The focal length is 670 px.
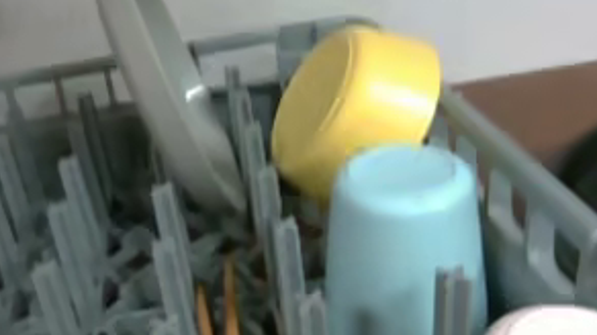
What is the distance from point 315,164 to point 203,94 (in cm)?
16.2

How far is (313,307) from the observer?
0.240 m

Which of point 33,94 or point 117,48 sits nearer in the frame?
point 117,48

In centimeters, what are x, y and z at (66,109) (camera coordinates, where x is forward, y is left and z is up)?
(51.5, 18.6, 4.7)

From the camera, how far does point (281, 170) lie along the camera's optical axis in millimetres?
409

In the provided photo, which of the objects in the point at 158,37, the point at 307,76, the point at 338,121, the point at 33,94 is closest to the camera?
the point at 338,121

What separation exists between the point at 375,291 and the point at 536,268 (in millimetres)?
71

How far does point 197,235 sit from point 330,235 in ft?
0.515

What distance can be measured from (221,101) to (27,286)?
8.64 inches

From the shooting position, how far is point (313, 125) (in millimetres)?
379

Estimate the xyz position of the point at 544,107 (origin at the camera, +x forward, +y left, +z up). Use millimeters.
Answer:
(593, -205, 50)

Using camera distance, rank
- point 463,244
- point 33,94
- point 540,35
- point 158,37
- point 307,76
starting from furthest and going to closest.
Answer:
point 540,35, point 33,94, point 158,37, point 307,76, point 463,244

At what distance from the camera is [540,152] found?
1.704 ft

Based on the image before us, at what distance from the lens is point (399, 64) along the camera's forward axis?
377mm

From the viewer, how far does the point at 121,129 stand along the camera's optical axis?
516mm

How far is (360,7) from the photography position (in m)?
0.607

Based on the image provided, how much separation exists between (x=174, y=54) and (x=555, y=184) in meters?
0.291

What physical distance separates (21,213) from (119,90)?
0.140m

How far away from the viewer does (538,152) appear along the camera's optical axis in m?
0.520

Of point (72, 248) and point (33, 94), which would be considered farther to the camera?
point (33, 94)

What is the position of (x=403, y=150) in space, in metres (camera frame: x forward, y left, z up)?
(0.300, -0.045, 0.007)

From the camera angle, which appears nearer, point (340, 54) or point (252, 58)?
point (340, 54)

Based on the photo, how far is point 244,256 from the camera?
398 millimetres
